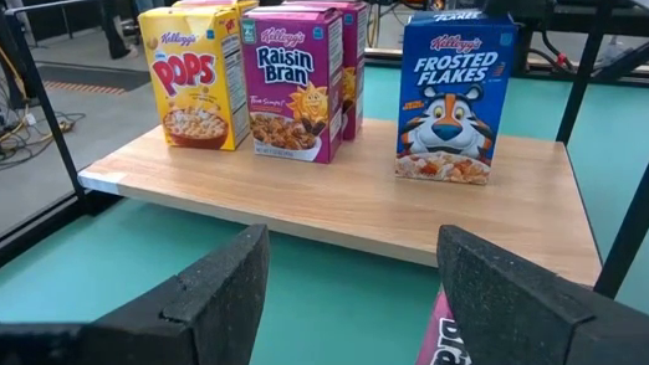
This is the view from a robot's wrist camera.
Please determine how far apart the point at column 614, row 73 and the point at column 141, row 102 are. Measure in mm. 2849 mm
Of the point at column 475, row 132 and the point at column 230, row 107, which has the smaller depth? the point at column 475, row 132
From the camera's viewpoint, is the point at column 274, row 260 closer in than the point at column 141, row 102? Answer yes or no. yes
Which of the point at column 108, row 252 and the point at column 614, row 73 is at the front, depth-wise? the point at column 108, row 252
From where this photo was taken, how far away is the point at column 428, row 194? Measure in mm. 312 mm
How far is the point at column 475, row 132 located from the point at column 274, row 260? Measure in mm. 180 mm
